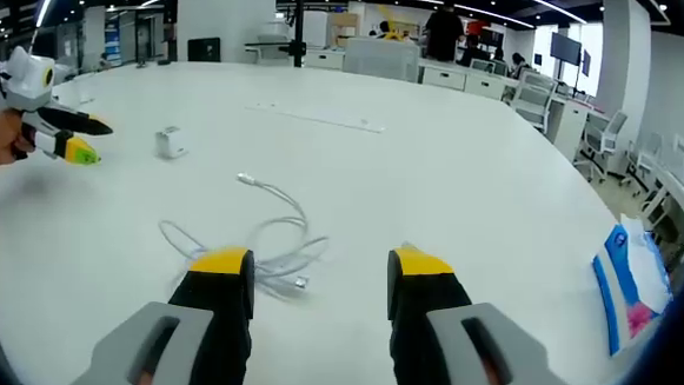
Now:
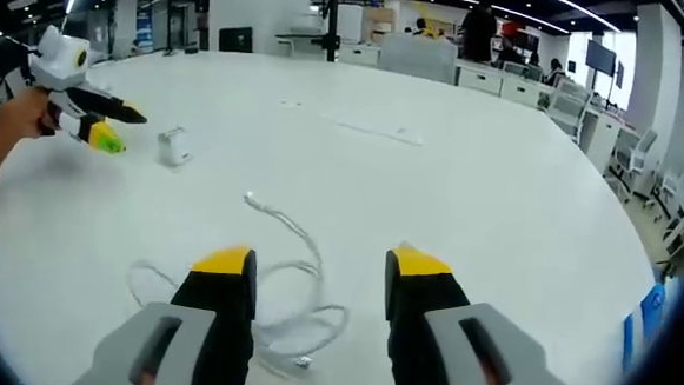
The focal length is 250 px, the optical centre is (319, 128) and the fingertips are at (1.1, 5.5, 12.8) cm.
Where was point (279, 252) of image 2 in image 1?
[270, 212]
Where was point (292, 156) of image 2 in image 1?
[272, 145]
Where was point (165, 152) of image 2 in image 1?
[162, 148]
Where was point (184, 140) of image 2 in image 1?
[177, 137]
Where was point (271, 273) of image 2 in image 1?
[265, 226]
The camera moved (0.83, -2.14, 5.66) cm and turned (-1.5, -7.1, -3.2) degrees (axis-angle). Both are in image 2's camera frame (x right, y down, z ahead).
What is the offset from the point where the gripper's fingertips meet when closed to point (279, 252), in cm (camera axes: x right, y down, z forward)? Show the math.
Match in image 1: (270, 212)
Lens distortion: too large to triangulate
Depth: about 16.6 cm
Right of the camera: about -2.9 cm
Down from the camera: about 9.1 cm
From the fingertips = (right, down, depth) - fingertips = (-2.9, 9.1, 16.6) - (1.1, 5.5, 12.8) = (-4.0, 3.6, 3.8) cm
Would closing now pinch that exact spot? no
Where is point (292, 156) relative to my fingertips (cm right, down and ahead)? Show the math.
Match in image 1: (272, 145)
Lens distortion: small
Without the rotation = (272, 145) rotated by (1.5, 7.1, 3.2) degrees = (303, 136)
Shift in y = 136 - 156 = -20 px
Pixels from centre = 136 - 128 = 8 px
Depth = (focal length * move down - pixels from centre * move ahead) / shift = (250 * (-2.14) - 8 * 5.66) / (-20) = (-535 - 45.28) / (-20) = -580.28 / (-20) = 29.0 cm
Right of the camera = (x - centre x) * depth / focal length = (292 - 319) * 29.0 / 250 = -3.1 cm
Down from the camera = (y - centre y) * depth / focal length = (156 - 128) * 29.0 / 250 = 3.2 cm
From the fingertips = (right, down, depth) - fingertips = (-3.1, 3.2, 29.0) - (1.1, 5.5, 12.8) = (-4.2, -2.3, 16.2) cm
Would closing now pinch that exact spot? no
